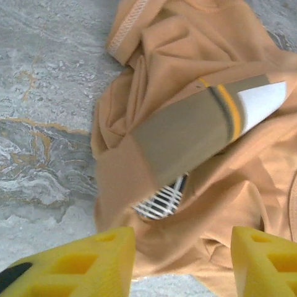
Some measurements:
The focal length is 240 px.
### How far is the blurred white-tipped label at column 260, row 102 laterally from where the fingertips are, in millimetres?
46 millimetres right.

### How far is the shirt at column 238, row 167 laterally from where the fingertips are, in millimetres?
40 millimetres right.

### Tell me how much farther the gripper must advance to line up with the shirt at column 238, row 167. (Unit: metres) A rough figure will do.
About 0.08 metres.

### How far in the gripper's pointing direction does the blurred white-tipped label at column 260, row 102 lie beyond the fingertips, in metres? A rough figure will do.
About 0.08 metres.

